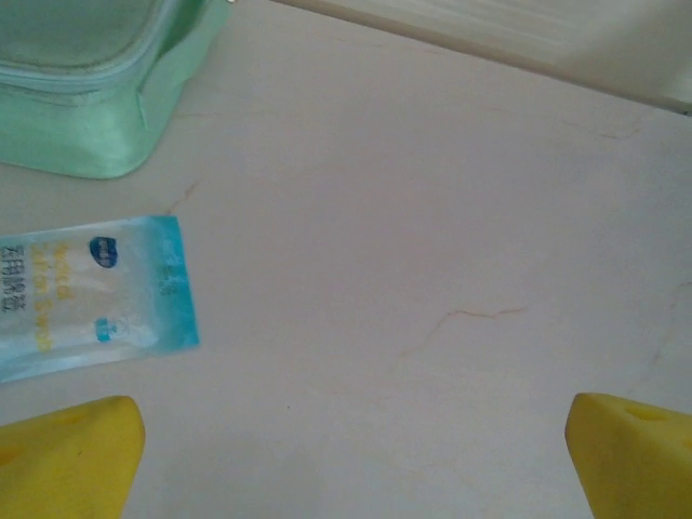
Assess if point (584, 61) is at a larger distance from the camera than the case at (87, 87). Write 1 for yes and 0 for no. 1
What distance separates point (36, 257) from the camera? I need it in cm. 25.1 cm
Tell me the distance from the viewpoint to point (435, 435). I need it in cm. 27.7 cm
